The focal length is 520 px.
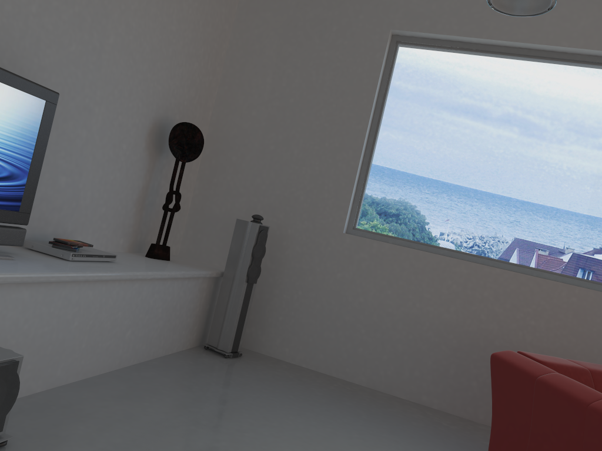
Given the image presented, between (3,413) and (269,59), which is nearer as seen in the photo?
(3,413)

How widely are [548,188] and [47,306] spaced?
3.65 metres

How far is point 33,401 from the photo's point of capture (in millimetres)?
2588

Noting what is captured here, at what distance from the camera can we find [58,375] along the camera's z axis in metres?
2.83

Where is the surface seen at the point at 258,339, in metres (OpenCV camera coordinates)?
(-0.38, 1.01, 4.61)

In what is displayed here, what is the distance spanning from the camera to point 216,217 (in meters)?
4.83

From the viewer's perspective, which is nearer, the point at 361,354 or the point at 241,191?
the point at 361,354

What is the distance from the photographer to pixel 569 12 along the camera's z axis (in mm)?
4080

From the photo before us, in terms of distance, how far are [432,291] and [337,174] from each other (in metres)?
1.27

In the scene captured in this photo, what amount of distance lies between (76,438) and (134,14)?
2772mm

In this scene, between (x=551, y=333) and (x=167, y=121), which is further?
(x=167, y=121)

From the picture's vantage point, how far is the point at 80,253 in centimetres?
310

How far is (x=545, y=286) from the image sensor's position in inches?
156

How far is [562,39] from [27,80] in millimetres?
3790

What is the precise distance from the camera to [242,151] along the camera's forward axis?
481 centimetres

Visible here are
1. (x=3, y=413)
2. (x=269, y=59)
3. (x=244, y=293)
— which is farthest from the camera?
(x=269, y=59)

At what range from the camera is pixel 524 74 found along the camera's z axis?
4262 millimetres

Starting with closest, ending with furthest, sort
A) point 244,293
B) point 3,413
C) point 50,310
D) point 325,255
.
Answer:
point 3,413, point 50,310, point 244,293, point 325,255

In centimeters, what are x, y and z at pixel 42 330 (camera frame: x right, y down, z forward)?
(-131, 53, 264)

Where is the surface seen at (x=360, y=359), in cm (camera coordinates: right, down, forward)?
(49, 111, 434)

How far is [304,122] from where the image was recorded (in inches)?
183

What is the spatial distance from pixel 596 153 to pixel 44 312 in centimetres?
399

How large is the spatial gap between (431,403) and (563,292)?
1.33 m
